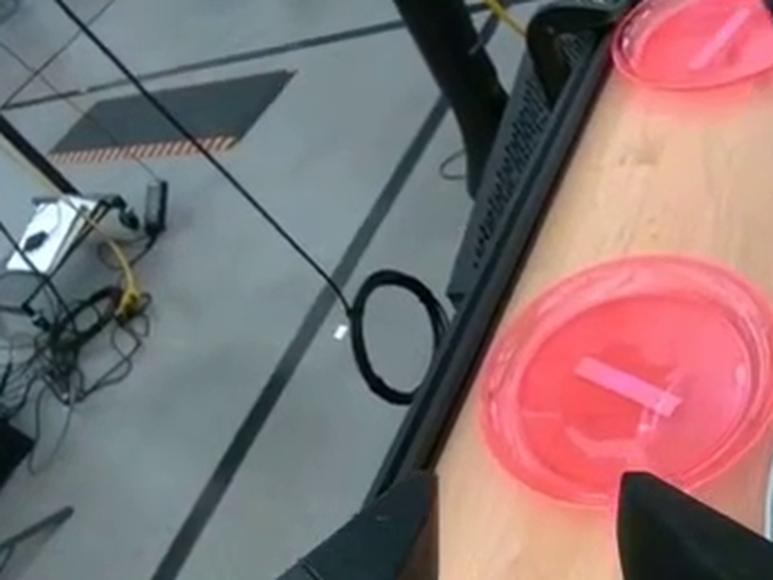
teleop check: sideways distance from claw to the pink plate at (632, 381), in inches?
Probably 2.9 inches right.
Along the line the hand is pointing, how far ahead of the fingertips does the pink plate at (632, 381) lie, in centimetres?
26.3 centimetres from the fingertips.
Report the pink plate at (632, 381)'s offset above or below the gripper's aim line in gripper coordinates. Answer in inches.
You'd move 2.8 inches down.
